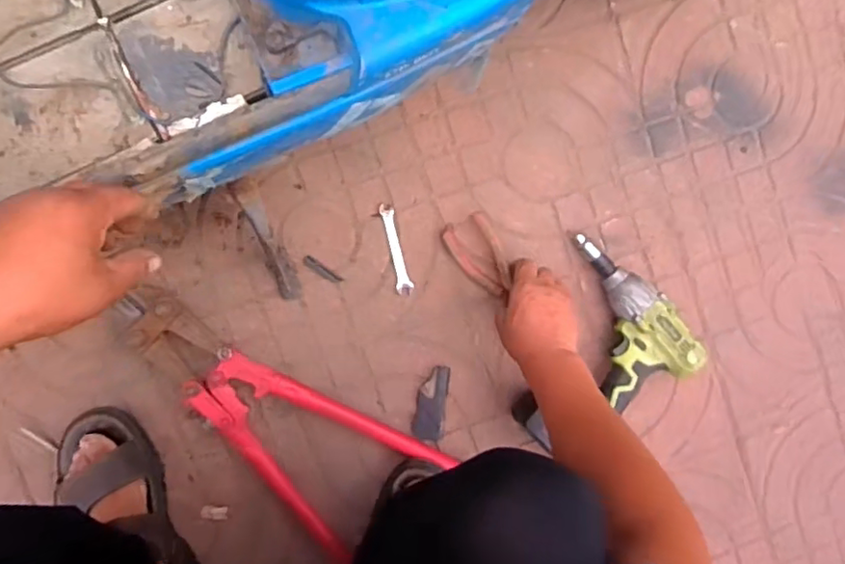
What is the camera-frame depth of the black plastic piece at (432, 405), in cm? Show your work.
Edges: (440, 365), (427, 443)
Actual span across the view: about 10.3 cm
Span in pixels = sqrt((440 - 427)^2 + (443 - 365)^2) = 79 px
Focal length: about 610 px
Distance = focal length * actual span / span in pixels = 610 * 10.3 / 79 = 79.5 cm
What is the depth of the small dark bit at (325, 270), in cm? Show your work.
Edges: (303, 257), (340, 282)
Actual span across the view: about 5.5 cm
Span in pixels = sqrt((340 - 303)^2 + (282 - 257)^2) = 45 px
Distance = focal length * actual span / span in pixels = 610 * 5.5 / 45 = 74.6 cm
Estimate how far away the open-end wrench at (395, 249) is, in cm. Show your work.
Edges: (382, 204), (407, 295)
Actual span across the view: about 11.8 cm
Span in pixels = sqrt((407 - 382)^2 + (295 - 204)^2) = 94 px
Distance = focal length * actual span / span in pixels = 610 * 11.8 / 94 = 76.6 cm
